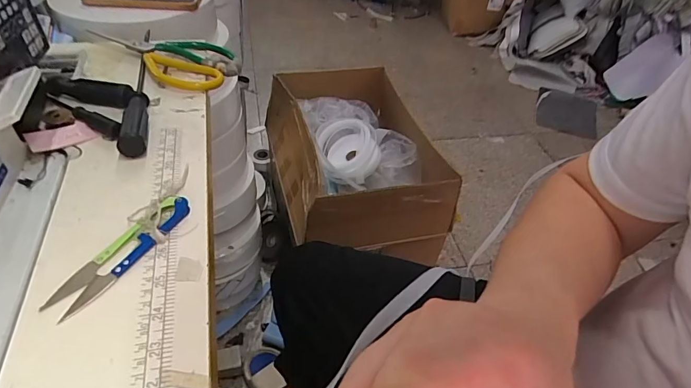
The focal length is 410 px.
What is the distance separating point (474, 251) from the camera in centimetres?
124.5

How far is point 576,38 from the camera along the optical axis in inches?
81.76

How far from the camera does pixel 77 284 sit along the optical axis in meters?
0.295

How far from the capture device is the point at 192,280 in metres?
0.308

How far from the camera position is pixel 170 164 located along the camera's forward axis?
0.391 m

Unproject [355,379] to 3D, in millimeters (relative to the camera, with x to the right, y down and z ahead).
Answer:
(4, 80, 178)

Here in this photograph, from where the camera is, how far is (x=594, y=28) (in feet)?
6.553

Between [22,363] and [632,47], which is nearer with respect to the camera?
[22,363]

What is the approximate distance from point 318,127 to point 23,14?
2.428 ft

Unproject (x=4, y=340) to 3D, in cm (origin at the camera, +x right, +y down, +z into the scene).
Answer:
(-21.8, 9.3, 26.5)

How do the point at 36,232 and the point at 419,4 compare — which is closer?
the point at 36,232

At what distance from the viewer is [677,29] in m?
1.840

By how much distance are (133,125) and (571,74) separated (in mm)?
2157

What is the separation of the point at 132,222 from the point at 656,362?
39.4 centimetres

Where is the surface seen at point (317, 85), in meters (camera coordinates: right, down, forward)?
(-0.076, -0.296, 1.131)

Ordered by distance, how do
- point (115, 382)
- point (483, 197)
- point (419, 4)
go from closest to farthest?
1. point (115, 382)
2. point (483, 197)
3. point (419, 4)

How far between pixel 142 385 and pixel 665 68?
2.324 metres

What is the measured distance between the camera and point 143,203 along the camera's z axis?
1.159 feet

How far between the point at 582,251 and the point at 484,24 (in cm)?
218.6

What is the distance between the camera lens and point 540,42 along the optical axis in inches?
84.60

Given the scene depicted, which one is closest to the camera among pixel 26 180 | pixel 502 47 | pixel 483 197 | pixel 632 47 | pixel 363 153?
pixel 26 180

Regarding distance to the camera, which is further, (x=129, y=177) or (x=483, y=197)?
(x=483, y=197)

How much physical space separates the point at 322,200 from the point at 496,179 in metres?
0.906
